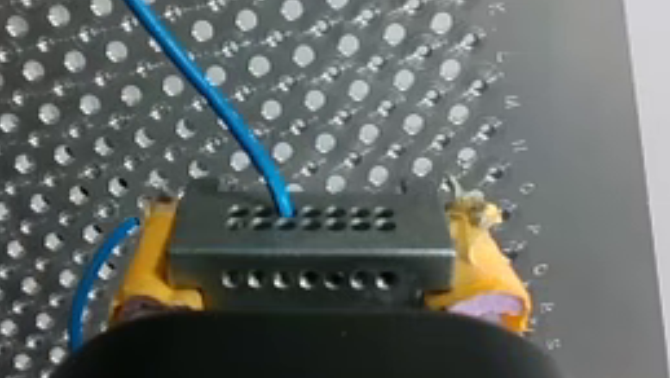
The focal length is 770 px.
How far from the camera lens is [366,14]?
32.9 cm

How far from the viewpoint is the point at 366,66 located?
0.336 metres

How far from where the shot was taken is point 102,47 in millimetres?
340

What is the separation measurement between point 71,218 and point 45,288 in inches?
1.59

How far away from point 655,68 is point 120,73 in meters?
0.234

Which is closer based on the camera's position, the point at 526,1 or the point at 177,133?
the point at 526,1

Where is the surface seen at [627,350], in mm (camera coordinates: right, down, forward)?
(138, 76, 372)

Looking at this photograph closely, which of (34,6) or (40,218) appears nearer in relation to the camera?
(34,6)

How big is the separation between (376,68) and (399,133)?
3.1 cm

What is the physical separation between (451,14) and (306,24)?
0.061 m

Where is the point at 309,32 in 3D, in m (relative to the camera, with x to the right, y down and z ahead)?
(-0.011, -0.067, 0.333)

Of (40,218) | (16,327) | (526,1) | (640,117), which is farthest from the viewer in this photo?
(16,327)

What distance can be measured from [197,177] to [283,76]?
2.50 inches

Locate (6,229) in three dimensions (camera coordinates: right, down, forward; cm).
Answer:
(-16.0, 2.0, 37.3)

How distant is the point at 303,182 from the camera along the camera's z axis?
0.357 metres

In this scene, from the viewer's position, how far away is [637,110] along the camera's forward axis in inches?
13.22

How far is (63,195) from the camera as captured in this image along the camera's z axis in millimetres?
365

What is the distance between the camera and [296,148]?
350 millimetres

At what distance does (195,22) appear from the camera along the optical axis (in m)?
0.334

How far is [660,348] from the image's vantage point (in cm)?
37.1

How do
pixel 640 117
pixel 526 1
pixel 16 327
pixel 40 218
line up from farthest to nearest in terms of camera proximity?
pixel 16 327 → pixel 40 218 → pixel 640 117 → pixel 526 1

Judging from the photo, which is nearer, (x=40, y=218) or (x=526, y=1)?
(x=526, y=1)

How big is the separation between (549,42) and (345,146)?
0.319ft
